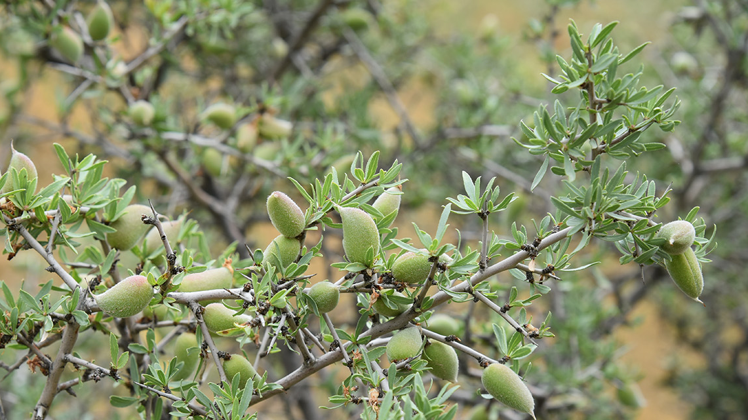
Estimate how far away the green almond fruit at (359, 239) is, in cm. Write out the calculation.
Edge pixels: (358, 208), (364, 264)
True span ≈ 1.9 cm
Span in the image = √((364 − 358)² + (264 − 208)²) = 56 px
Focal length ≈ 2470 px
Distance from the camera = focal length × true span / span in the image = 2470 × 1.9 / 56 = 83.8 cm
